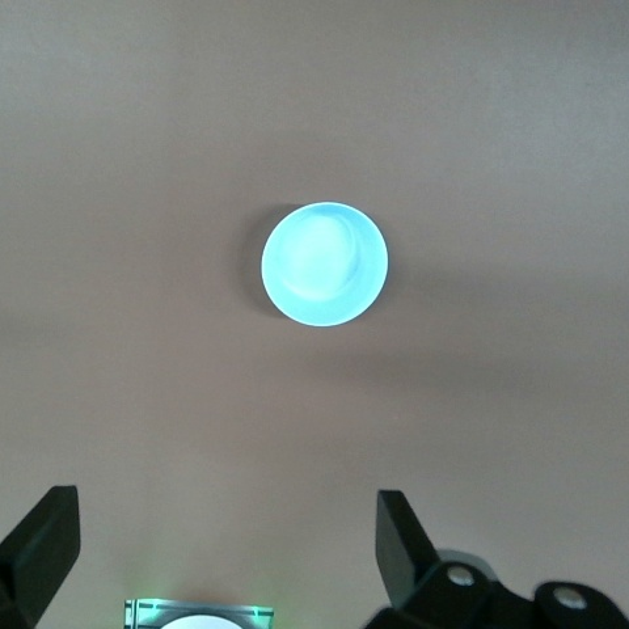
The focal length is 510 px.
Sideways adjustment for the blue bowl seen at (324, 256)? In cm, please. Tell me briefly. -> Around 7 centimetres right.
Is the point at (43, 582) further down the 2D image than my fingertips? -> Yes.
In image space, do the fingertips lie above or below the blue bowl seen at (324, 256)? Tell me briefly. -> In the camera image, the fingertips are below the blue bowl seen at (324, 256).
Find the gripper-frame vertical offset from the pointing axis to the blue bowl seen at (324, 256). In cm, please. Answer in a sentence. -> It's 8 centimetres up in the gripper's frame.
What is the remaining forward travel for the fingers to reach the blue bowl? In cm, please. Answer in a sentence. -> The blue bowl is 37 centimetres ahead.
